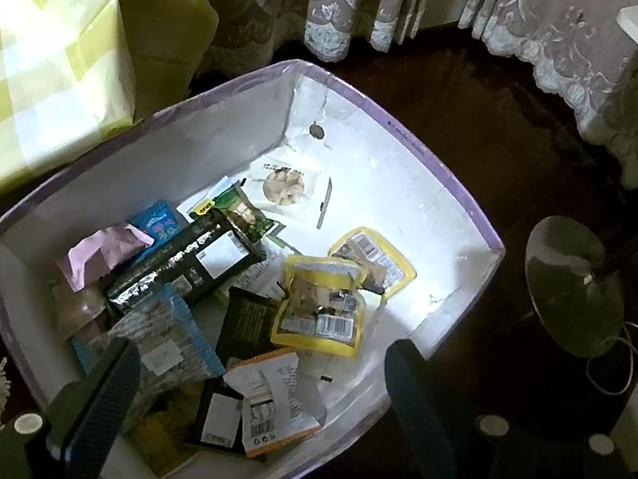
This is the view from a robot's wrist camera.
* **the yellow packet at (320, 314) grasp width (centimetres):** 6.6
